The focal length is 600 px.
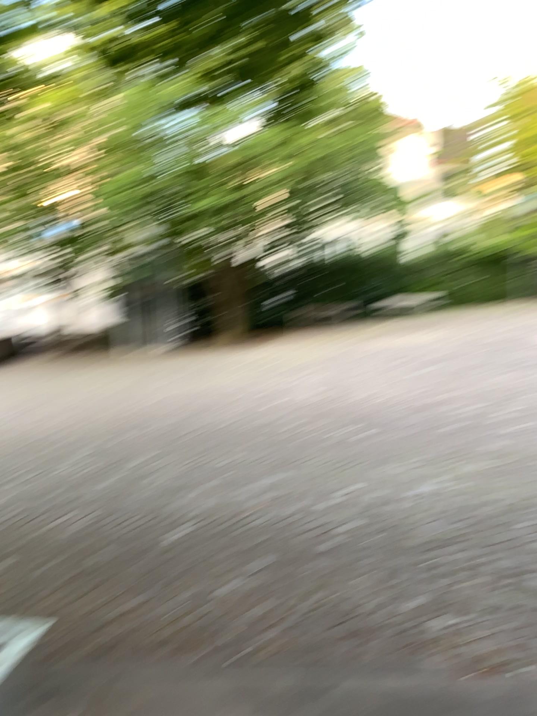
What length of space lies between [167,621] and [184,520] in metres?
1.48

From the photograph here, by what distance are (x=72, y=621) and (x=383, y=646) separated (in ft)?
5.36

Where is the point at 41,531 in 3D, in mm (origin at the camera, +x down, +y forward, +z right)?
(1380, 4688, -1790)

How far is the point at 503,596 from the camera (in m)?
3.10

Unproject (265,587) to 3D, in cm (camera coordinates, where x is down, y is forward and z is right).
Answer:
(132, 340, -2)

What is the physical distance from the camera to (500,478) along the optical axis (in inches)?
184

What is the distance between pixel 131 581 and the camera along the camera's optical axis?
3617 millimetres

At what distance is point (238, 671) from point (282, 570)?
1.05 m

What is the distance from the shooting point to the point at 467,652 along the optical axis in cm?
263

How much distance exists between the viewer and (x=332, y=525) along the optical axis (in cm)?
416

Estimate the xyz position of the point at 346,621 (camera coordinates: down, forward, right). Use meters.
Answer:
(1.32, 2.97, 0.38)

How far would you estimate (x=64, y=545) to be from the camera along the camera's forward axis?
170 inches

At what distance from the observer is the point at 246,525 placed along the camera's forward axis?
170 inches

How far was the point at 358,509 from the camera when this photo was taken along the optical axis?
4.41 m

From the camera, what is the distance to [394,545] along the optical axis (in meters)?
3.77
